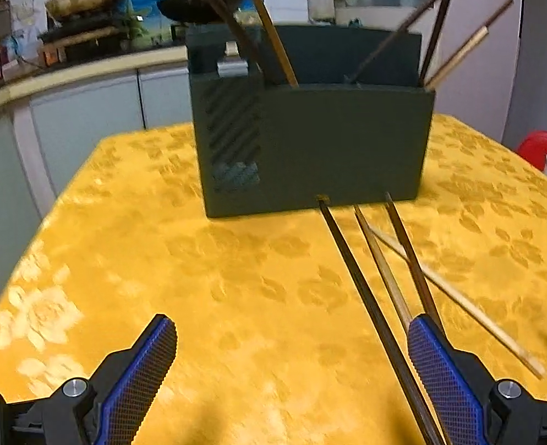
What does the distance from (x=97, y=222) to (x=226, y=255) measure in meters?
0.147

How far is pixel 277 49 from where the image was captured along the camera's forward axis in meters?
0.228

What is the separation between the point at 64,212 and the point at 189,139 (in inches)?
8.63

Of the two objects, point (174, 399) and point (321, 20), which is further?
point (321, 20)

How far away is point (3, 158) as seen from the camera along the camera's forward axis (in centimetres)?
75.4

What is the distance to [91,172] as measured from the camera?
0.405 metres

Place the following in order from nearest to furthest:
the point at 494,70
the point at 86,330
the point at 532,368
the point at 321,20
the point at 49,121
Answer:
the point at 532,368, the point at 86,330, the point at 494,70, the point at 49,121, the point at 321,20

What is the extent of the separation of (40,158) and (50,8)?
53.8cm

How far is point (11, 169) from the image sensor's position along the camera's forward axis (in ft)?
2.643

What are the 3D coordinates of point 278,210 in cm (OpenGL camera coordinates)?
(0.4, 1.1, -30.7)

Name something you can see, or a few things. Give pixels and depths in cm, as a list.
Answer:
- yellow floral tablecloth (202, 285): 23.5 cm
- loose chopsticks (378, 307): 20.8 cm

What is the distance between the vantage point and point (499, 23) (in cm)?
66.7

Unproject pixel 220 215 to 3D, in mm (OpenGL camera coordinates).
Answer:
(-47, 7, -302)

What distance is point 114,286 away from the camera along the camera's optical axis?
0.233 m

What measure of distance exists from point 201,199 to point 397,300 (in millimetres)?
213

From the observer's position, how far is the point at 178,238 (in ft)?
0.924

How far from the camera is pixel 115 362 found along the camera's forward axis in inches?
3.29

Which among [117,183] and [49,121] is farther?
[49,121]
